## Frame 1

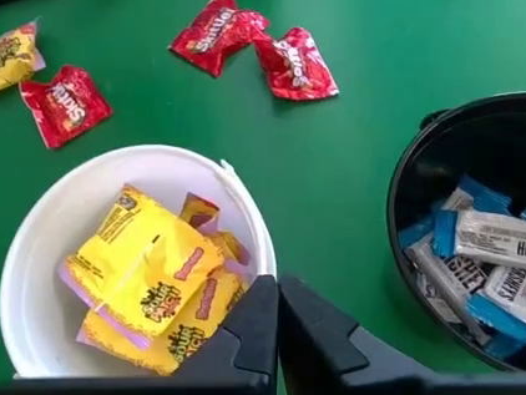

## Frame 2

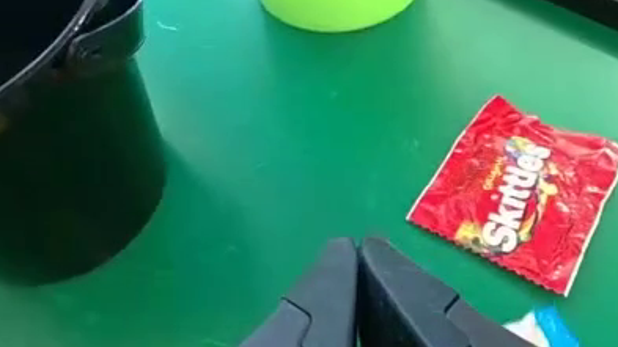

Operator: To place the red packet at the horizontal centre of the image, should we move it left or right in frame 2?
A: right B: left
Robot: B
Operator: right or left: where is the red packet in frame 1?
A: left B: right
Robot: A
